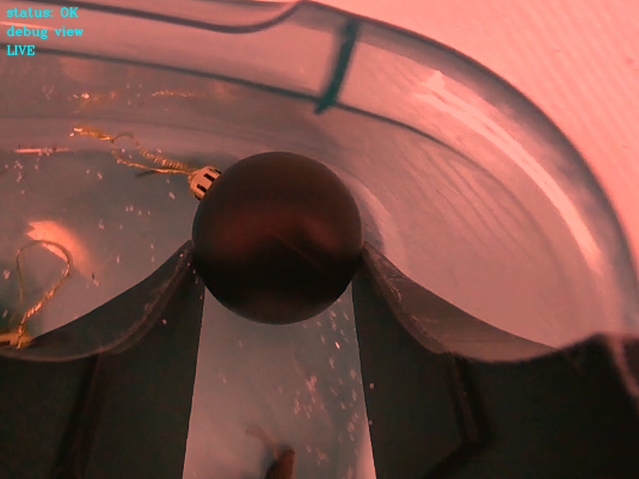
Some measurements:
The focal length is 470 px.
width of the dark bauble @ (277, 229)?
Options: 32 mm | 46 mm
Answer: 46 mm
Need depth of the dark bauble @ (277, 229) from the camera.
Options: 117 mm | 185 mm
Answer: 117 mm
